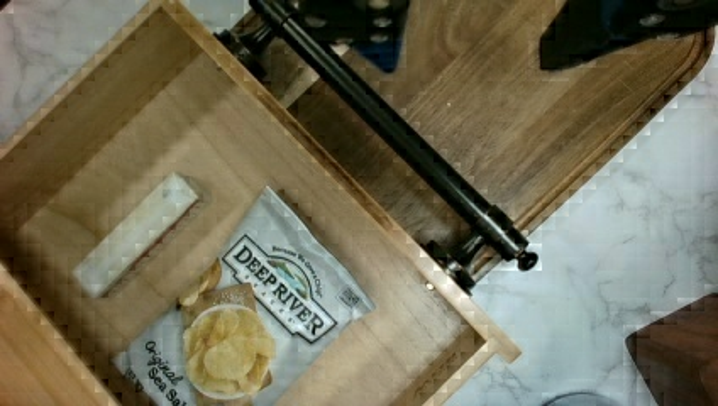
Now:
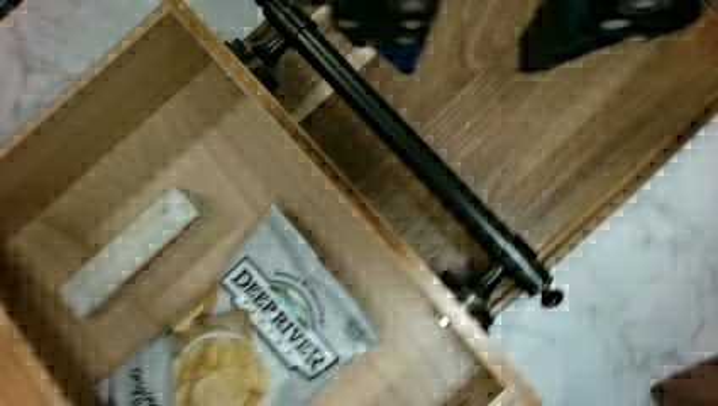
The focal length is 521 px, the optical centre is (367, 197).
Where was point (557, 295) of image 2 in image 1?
[533, 258]
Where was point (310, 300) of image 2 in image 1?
[307, 272]
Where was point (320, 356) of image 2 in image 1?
[320, 322]
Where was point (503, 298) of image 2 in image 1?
[484, 265]
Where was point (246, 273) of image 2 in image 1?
[246, 250]
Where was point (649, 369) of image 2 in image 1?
[623, 324]
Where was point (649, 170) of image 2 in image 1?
[621, 142]
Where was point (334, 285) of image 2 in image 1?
[329, 258]
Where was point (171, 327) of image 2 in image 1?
[180, 302]
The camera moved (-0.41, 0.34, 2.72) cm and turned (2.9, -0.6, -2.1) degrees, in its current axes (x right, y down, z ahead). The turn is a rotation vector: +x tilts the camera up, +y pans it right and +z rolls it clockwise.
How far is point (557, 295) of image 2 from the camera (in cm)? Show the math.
Same point in image 1: (533, 258)
Lens distortion: small
Corrected for the turn = (533, 258) rotated by (-2.9, 0.6, 2.1) degrees = (537, 291)
Disparity in x = 537 − 557 = -20 px
Pixels from centre = 537 − 367 = 170 px
Depth = (focal length × move right − pixels from centre × move ahead) / disparity = (521 × (-0.41) − 170 × 2.72) / (-20) = (-213.61 − 462.4) / (-20) = -676.01 / (-20) = 33.8 cm
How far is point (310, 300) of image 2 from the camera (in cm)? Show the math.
Same point in image 1: (307, 272)
Lens distortion: small
Corrected for the turn = (307, 272) rotated by (-2.9, 0.6, 2.1) degrees = (309, 297)
Disparity in y = 297 − 300 = -3 px, too small to triangulate
Depth ≈ 37.8 cm
